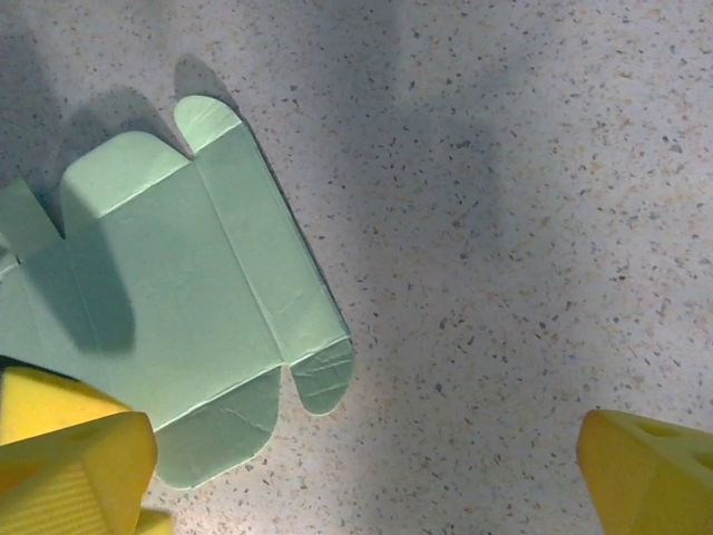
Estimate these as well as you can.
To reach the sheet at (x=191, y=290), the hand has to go left.
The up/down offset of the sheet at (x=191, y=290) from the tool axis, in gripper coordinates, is 5.1 centimetres down.
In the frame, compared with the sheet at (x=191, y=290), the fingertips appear lower.
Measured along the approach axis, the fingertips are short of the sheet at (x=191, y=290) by 15.7 centimetres.
